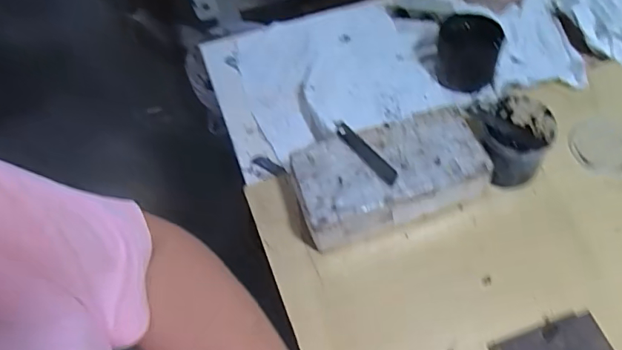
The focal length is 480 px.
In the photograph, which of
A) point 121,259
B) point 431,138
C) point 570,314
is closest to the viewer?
point 121,259

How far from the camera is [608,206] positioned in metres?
0.517

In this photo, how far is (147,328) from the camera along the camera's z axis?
0.316 m

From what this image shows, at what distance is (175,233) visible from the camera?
1.206 ft

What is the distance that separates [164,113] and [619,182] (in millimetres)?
1772

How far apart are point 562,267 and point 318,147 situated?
0.294 metres

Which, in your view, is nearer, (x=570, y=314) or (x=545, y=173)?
(x=570, y=314)

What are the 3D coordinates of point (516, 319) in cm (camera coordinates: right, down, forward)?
(20.9, 14.7, 45.6)

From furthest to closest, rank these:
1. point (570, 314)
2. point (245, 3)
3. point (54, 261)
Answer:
point (245, 3)
point (570, 314)
point (54, 261)

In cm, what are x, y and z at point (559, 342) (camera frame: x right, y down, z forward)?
(23.3, 15.7, 41.1)

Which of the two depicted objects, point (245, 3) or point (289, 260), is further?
point (245, 3)

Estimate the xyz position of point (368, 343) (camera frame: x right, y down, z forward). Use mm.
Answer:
(59, 171, 475)

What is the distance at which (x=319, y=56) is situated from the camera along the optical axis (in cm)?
73.3

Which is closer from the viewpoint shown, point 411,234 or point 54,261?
point 54,261

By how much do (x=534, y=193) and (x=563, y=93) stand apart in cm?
17.4

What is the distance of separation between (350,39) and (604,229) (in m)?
0.438

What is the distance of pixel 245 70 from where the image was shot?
742mm

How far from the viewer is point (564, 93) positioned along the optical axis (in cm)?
61.7

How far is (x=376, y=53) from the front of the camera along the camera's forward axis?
71.8 cm

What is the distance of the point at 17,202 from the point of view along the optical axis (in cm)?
26.5

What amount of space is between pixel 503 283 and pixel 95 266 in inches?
14.89

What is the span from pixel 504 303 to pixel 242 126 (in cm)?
40.4

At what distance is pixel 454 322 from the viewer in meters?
0.469
